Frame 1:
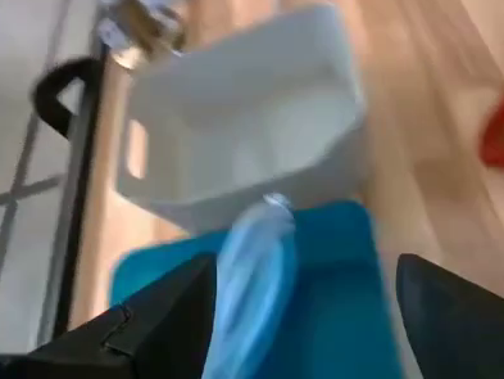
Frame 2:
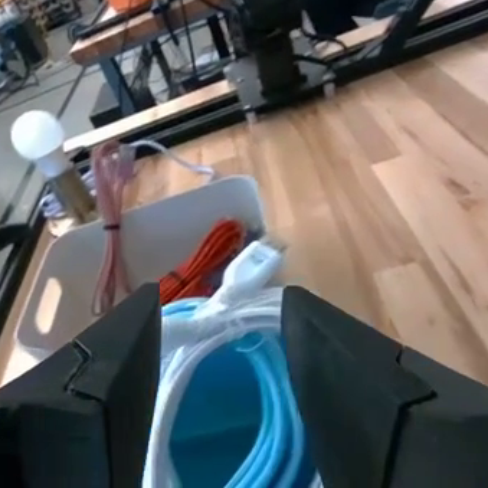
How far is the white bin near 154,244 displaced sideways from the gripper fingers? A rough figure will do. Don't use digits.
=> Left forty millimetres
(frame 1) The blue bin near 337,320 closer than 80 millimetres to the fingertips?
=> No
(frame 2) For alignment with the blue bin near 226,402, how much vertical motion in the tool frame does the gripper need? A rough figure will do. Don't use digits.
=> Down one hundred thirty-three millimetres
